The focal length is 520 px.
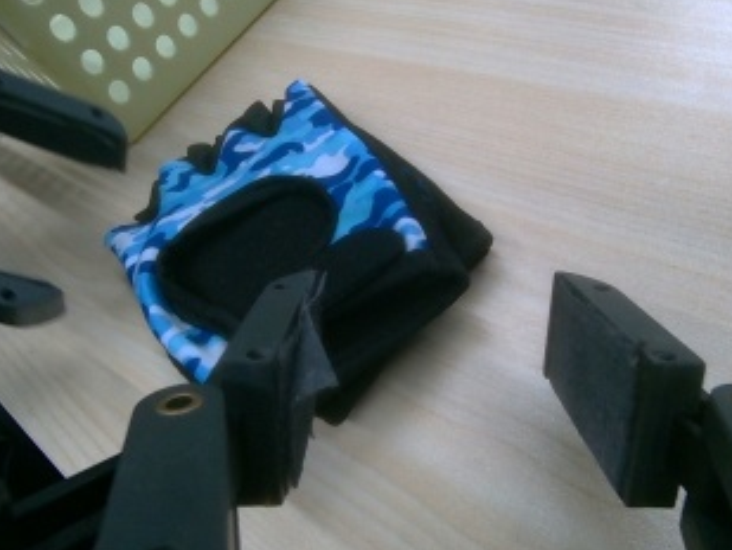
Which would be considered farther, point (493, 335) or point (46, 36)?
point (46, 36)

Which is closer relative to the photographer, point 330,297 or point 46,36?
point 330,297

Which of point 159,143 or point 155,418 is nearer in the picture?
point 155,418

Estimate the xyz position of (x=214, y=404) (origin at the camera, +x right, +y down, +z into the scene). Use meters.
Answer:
(-0.019, 0.017, 0.067)

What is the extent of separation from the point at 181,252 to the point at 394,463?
0.084 meters

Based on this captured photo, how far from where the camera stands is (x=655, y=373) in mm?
67

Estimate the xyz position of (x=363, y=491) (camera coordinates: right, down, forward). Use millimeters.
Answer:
(0, 53, 126)

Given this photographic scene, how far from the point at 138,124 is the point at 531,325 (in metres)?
0.199

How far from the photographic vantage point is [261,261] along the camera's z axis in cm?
13.9

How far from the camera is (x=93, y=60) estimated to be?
214mm

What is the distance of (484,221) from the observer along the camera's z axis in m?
0.156

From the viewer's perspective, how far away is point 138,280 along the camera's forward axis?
0.146m

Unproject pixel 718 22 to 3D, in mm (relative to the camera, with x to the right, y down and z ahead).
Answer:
(118, -85, 166)

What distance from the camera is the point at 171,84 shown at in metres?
0.243

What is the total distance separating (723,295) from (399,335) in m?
0.080

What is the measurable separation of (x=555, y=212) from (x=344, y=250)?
2.55 inches

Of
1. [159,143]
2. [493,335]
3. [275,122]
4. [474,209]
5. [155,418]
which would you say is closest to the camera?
[155,418]

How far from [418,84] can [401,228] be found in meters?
0.091

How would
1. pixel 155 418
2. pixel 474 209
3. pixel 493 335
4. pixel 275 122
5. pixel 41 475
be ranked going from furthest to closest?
1. pixel 41 475
2. pixel 275 122
3. pixel 474 209
4. pixel 493 335
5. pixel 155 418

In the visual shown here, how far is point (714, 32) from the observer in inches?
6.48

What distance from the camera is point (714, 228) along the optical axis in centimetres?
13.0

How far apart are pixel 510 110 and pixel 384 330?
9.7 cm

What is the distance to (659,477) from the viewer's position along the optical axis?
0.071m
